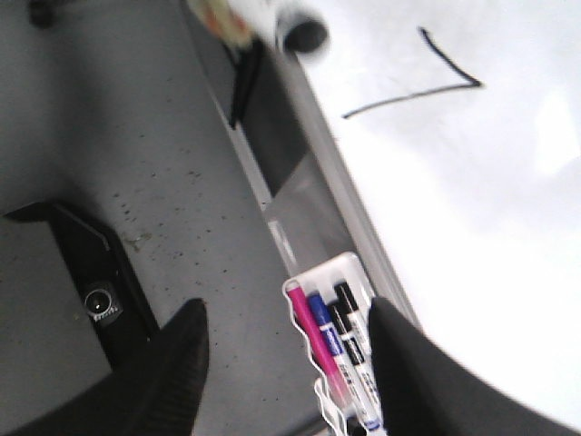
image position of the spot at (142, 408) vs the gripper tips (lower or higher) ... Lower.
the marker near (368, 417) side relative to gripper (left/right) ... Right.
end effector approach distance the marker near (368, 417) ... 23.6 centimeters.
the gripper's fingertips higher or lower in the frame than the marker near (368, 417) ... Higher.
